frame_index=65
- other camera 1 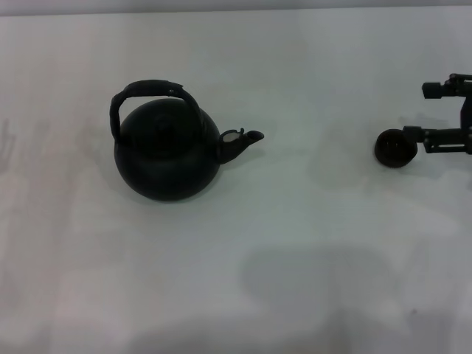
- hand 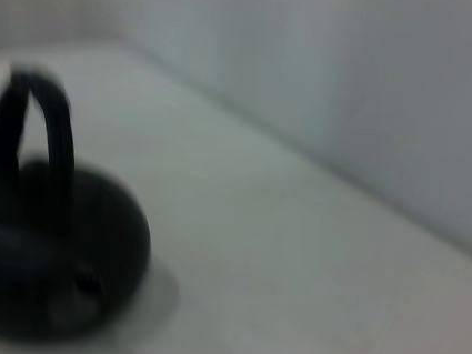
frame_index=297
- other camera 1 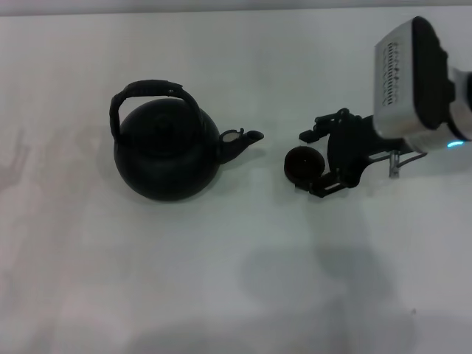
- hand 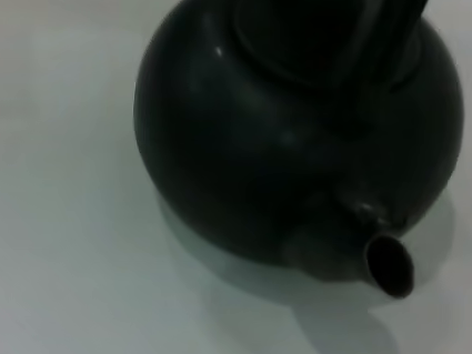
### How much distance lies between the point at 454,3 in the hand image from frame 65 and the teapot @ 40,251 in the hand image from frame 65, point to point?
From the point at 454,3 in the hand image from frame 65 to the teapot @ 40,251 in the hand image from frame 65 it is 31 centimetres.

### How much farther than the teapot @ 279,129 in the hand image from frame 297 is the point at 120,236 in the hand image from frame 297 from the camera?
The distance from the camera to the point at 120,236 in the hand image from frame 297 minus the distance to the teapot @ 279,129 in the hand image from frame 297 comes out to 6 centimetres.

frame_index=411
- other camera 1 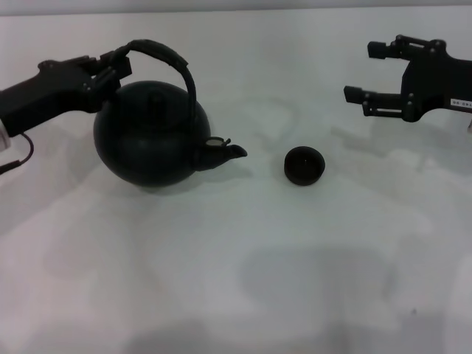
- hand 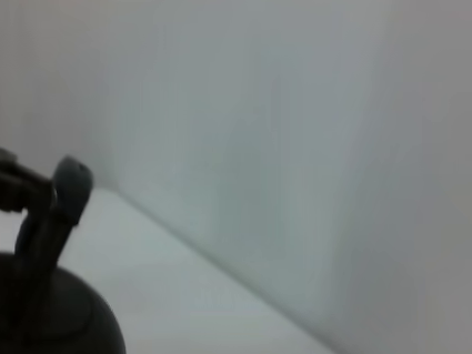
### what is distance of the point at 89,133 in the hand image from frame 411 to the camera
The point at 89,133 in the hand image from frame 411 is at a depth of 86 centimetres.

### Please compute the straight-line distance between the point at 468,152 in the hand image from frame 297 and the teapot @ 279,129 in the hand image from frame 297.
The segment joining the point at 468,152 in the hand image from frame 297 and the teapot @ 279,129 in the hand image from frame 297 has a length of 16 centimetres.

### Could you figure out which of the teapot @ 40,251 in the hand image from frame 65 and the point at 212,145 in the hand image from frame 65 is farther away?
Of the teapot @ 40,251 in the hand image from frame 65 and the point at 212,145 in the hand image from frame 65, the one sitting further away is the point at 212,145 in the hand image from frame 65.

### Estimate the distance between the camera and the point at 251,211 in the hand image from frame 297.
Measured from the camera, the point at 251,211 in the hand image from frame 297 is 23 centimetres away.

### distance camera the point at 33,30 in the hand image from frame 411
Along the camera's viewing axis, the point at 33,30 in the hand image from frame 411 is 95 centimetres out.

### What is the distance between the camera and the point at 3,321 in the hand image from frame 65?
The range from the camera to the point at 3,321 in the hand image from frame 65 is 36 centimetres.

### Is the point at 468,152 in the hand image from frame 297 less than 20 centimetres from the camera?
No.

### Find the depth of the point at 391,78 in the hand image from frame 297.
The depth at the point at 391,78 in the hand image from frame 297 is 21 centimetres.

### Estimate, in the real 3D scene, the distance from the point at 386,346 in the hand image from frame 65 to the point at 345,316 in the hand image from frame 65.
The point at 345,316 in the hand image from frame 65 lies at a distance from the point at 386,346 in the hand image from frame 65 of about 3 centimetres.

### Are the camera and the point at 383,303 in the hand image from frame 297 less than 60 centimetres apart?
Yes.

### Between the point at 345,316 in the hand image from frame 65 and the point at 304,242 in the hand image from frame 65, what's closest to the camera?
From the camera's viewpoint, the closer of the point at 345,316 in the hand image from frame 65 and the point at 304,242 in the hand image from frame 65 is the point at 345,316 in the hand image from frame 65.

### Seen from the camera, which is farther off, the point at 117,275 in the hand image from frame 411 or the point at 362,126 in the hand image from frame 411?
Depth comparison of the point at 117,275 in the hand image from frame 411 and the point at 362,126 in the hand image from frame 411: the farther is the point at 117,275 in the hand image from frame 411.

